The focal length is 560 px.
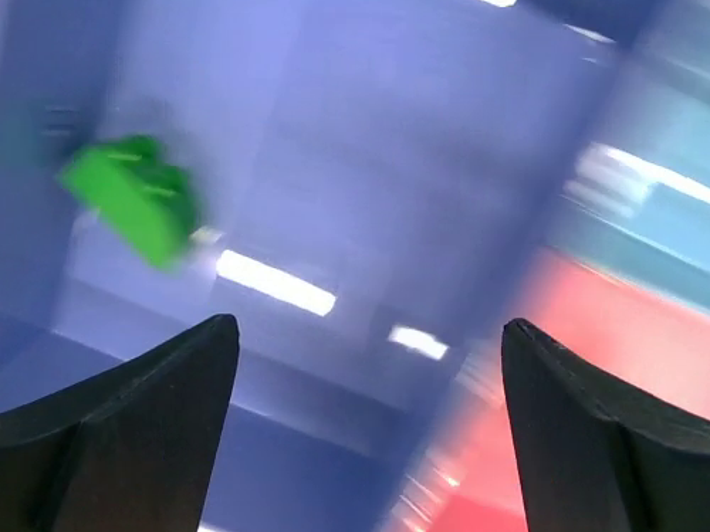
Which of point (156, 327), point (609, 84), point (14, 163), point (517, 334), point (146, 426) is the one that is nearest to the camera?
point (146, 426)

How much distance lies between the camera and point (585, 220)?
219 mm

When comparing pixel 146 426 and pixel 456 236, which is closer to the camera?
pixel 146 426

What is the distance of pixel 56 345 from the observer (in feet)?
0.826

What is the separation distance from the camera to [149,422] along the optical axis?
99 mm

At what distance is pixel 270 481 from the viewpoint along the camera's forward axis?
233 mm

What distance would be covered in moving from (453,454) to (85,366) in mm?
173

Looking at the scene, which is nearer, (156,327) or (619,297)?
(619,297)

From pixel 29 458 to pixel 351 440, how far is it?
8.35 inches

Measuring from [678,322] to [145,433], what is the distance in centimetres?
22.2

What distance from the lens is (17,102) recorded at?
169 millimetres

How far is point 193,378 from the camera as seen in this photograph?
12.0cm

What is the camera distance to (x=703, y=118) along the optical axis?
7.93 inches

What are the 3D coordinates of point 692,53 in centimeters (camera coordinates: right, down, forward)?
(12.3, -7.8, 19.4)

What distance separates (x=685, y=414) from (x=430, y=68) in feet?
0.516

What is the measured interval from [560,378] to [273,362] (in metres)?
0.175

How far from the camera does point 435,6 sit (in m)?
0.196

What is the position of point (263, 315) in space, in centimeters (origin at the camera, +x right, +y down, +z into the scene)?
(-4.0, 2.2, 24.7)

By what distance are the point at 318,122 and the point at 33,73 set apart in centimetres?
9.4

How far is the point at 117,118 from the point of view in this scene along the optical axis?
8.68 inches

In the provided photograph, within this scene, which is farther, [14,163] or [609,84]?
[609,84]

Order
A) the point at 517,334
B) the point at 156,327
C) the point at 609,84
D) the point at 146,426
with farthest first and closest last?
the point at 156,327 → the point at 609,84 → the point at 517,334 → the point at 146,426

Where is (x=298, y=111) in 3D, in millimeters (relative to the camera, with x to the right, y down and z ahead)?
(-21, -59, 214)
